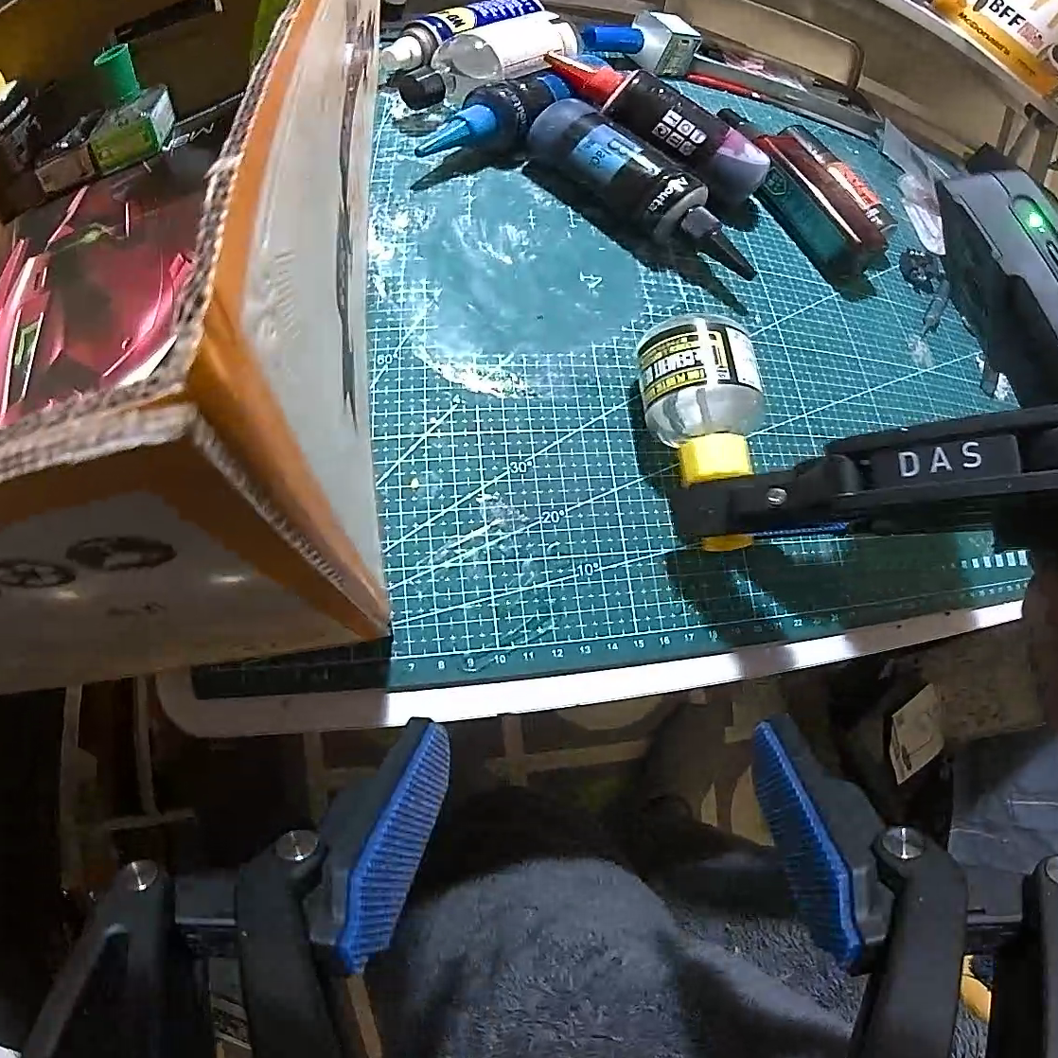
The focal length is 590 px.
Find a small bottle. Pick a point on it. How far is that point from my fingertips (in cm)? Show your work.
Where the fingertips would meet: at (600, 731), depth ~ 13.1 cm
Small bottle: at (699, 379), depth ~ 18.9 cm
Ahead = object depth - fingertip depth = 18.9 - 13.1 = 5.8 cm
Right of the fingertips ~ 3.4 cm
Down from the fingertips ~ -10.3 cm
Straight-line distance = sqrt(ahead**2 + right**2 + down**2) = sqrt(5.8**2 + 3.4**2 + (-10.3)**2) = 12.3 cm
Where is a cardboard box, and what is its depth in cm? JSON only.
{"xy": [189, 511], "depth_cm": 4.9}
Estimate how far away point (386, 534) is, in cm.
19.0
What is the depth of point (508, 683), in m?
0.19
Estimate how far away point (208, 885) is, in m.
0.06
